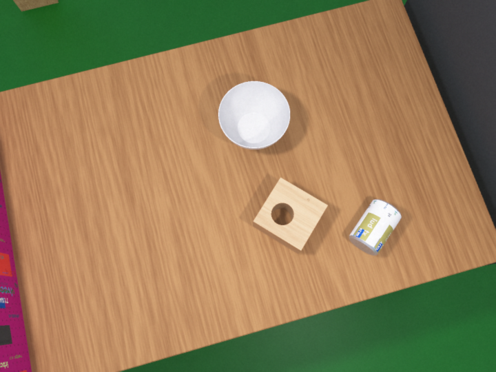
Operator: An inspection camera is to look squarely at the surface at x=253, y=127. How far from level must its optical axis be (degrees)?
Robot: Roughly 90°.
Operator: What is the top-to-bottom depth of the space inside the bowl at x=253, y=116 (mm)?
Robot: Roughly 86 mm.
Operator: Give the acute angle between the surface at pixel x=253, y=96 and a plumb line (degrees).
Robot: Roughly 28°.
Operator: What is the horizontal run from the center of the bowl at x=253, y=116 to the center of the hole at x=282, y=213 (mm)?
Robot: Roughly 237 mm.
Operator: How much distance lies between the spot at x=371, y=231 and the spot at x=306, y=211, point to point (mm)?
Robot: Roughly 147 mm.
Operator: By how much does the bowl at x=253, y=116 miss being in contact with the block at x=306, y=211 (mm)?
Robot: Roughly 76 mm.
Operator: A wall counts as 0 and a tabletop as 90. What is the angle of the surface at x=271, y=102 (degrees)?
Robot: Roughly 29°.
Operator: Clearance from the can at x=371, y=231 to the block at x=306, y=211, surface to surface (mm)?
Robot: Roughly 76 mm.
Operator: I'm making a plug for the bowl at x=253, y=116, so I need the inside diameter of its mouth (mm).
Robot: Roughly 162 mm.
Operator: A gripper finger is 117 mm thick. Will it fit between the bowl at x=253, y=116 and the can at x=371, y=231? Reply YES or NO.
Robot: YES.
